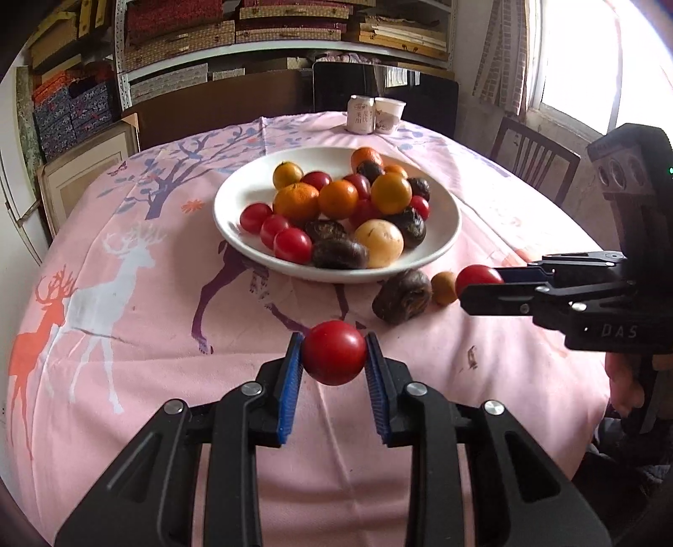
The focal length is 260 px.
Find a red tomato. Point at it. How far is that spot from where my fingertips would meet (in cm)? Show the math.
Where the fingertips would meet: at (332, 344), depth ≈ 13.1 cm
Red tomato: at (335, 353), depth ≈ 10.3 cm
Ahead = object depth − fingertip depth = 10.3 − 13.1 = -2.8 cm
Right of the fingertips ≈ 0.1 cm
Down from the fingertips ≈ -0.4 cm
Total distance = √(ahead² + right² + down²) = √((-2.8)² + 0.1² + (-0.4)²) = 2.8 cm
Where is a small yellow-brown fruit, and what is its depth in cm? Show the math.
Position in the image: (444, 288)
Edges: (442, 271), (445, 307)
Apparent size = √((445 − 442)² + (307 − 271)²) = 36 px
Actual size ≈ 2.8 cm
Depth = focal length × actual size / apparent size = 260 × 2.8 / 36 = 20.2 cm
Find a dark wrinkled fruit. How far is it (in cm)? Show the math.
Position in the image: (402, 296)
Edges: (373, 312), (430, 283)
Apparent size = √((430 − 373)² + (312 − 283)²) = 64 px
Actual size ≈ 4.3 cm
Depth = focal length × actual size / apparent size = 260 × 4.3 / 64 = 17.5 cm
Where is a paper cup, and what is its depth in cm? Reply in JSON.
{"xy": [389, 115], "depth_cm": 50.6}
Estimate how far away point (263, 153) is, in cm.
42.9
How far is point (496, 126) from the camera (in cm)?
113.9
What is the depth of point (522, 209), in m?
0.329
